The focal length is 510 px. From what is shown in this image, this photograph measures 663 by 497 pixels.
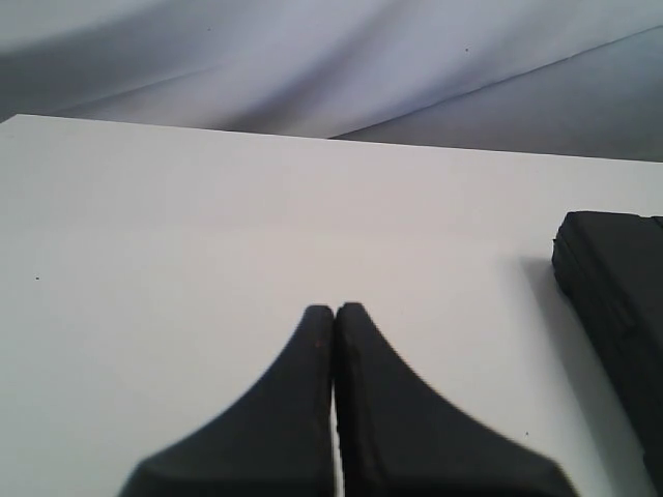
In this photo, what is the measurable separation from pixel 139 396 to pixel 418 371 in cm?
18.7

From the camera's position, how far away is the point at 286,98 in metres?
0.936

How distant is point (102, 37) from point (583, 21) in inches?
31.61

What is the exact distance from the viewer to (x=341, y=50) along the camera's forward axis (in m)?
0.881

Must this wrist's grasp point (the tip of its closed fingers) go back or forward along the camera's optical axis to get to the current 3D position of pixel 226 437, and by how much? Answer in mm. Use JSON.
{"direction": "back", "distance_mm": 56}

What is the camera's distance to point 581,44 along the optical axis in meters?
0.851

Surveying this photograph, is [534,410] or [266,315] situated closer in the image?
[534,410]

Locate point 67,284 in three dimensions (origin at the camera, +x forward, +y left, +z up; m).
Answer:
(0.425, 0.216, -0.048)

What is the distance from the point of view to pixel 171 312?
0.400 m

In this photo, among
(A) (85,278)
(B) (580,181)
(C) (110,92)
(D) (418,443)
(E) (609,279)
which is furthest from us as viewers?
(C) (110,92)

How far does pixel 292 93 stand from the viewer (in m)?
0.929

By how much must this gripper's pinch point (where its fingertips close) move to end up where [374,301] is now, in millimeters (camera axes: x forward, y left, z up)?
(299, -35, -31)

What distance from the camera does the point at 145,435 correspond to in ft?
1.015

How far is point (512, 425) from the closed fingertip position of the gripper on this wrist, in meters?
0.251

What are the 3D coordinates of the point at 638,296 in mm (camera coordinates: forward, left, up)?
(336, -202, -46)

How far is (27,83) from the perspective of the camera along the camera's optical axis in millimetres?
934

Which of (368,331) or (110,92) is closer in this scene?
(368,331)

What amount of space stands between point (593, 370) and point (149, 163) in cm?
50.9

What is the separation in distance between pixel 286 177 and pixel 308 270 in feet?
0.592

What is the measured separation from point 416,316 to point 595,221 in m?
0.168

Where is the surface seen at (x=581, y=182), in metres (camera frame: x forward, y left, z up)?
(0.615, -0.301, 0.051)

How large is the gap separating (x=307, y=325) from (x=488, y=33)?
2.831 feet

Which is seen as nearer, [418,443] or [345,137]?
[418,443]

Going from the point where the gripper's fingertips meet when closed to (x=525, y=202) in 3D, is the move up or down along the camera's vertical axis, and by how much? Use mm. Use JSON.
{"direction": "up", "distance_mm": 58}

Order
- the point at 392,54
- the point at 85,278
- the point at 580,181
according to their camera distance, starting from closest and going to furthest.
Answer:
the point at 85,278 → the point at 580,181 → the point at 392,54

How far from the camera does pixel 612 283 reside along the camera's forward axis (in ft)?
1.163

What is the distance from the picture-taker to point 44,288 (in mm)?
420
